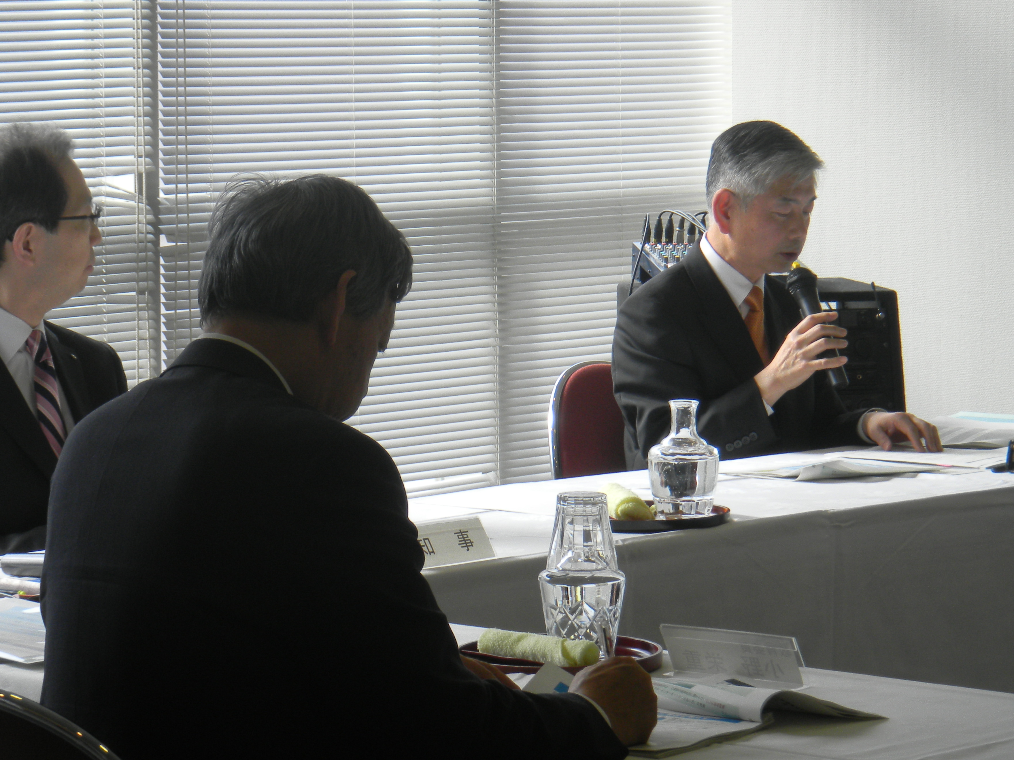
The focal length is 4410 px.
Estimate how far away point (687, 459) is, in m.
6.24
